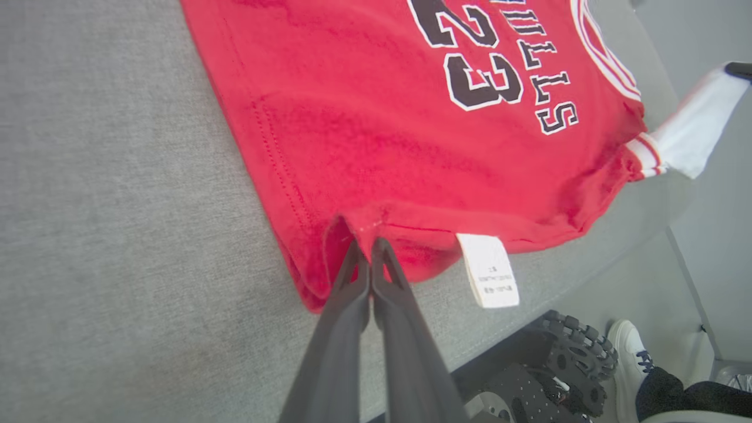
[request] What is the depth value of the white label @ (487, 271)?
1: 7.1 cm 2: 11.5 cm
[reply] 2: 11.5 cm
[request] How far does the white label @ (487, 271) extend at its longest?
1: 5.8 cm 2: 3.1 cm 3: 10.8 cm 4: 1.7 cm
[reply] 2: 3.1 cm
